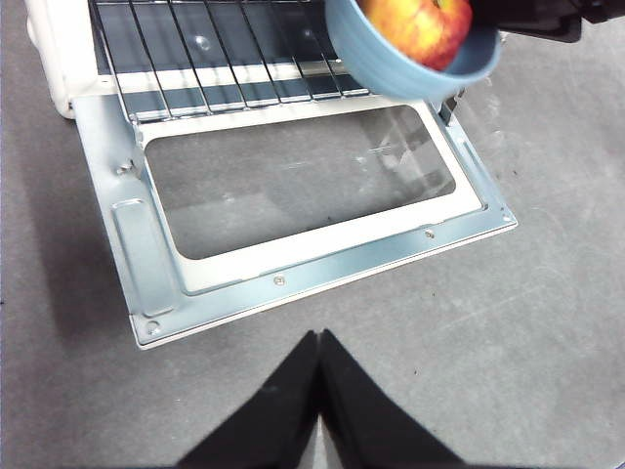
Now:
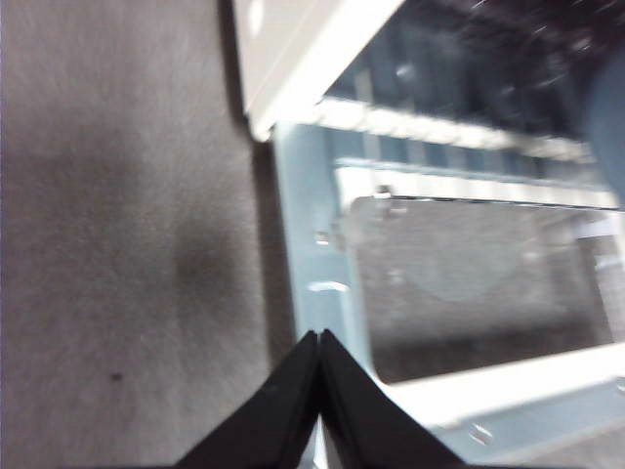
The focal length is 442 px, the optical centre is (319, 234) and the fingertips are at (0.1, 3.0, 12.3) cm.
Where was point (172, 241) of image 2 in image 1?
[27, 209]
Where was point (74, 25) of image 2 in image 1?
out of view
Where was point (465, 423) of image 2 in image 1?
[264, 275]
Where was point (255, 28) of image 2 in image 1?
[36, 41]
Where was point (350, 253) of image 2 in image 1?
[144, 176]
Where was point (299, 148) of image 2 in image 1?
[95, 113]
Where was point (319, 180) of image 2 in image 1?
[117, 132]
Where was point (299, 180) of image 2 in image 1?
[98, 135]
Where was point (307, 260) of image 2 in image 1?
[108, 189]
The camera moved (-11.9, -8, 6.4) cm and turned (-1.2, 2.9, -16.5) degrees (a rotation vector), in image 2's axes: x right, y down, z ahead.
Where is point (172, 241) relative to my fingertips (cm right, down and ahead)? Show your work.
Match in image 1: (27, 209)
Lens distortion: small
Without the rotation = (27, 209) rotated by (1.2, -2.9, 16.5) degrees = (14, 110)
Parallax in x = 14 − 172 = -158 px
Pixels from centre = 14 − 319 = -305 px
Depth = (focal length × move right − pixels from centre × move ahead) / parallax = (442 × (-11.9) − (-305) × 6.4) / (-158) = (-5259.8 − (-1952)) / (-158) = -3307.8 / (-158) = 20.9 cm
Right of the camera = (x − centre x) × depth / focal length = (172 − 319) × 20.9 / 442 = -7.0 cm
Down from the camera = (y − centre y) × depth / focal length = (241 − 234) × 20.9 / 442 = 0.3 cm
Offset = (right, down, depth) − fingertips = (-7.0, 0.3, 20.9) − (0.1, 3.0, 12.3) = (-7.1, -2.7, 8.6) cm
Between the fingers? no
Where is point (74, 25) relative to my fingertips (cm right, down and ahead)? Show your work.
Match in image 1: out of view, so can't triangulate
Estimated depth ≈ 22.4 cm
Right of the camera = (x − centre x) × depth / focal length = (74 − 319) × 22.4 / 442 = -12.4 cm
Down from the camera = (y − centre y) × depth / focal length = (25 − 234) × 22.4 / 442 = -10.6 cm
Offset = (right, down, depth) − fingertips = (-12.4, -10.6, 22.4) − (0.1, 3.0, 12.3) = (-12.5, -13.6, 10.1) cm
Between the fingers? no
